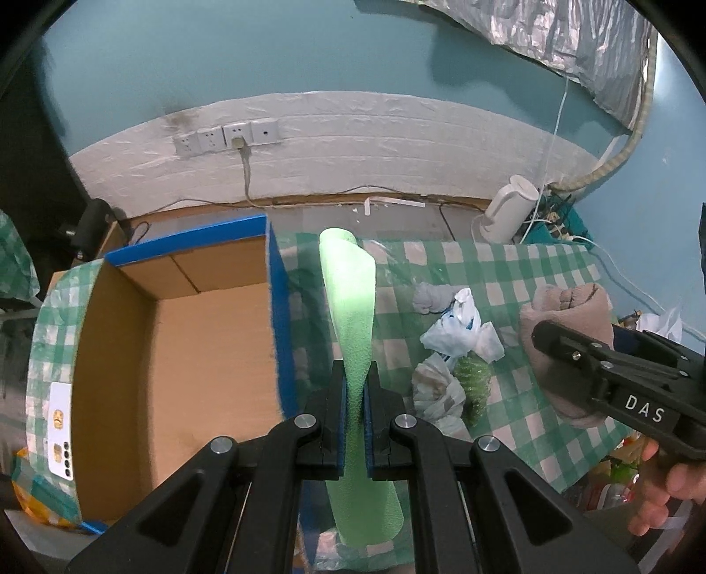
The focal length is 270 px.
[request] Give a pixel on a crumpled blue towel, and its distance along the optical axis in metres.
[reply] I can't spot any crumpled blue towel.
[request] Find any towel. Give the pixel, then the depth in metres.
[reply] <569, 318>, 0.123 m
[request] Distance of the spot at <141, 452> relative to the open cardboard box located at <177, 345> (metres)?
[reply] approx. 0.151 m
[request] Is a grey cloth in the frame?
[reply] yes
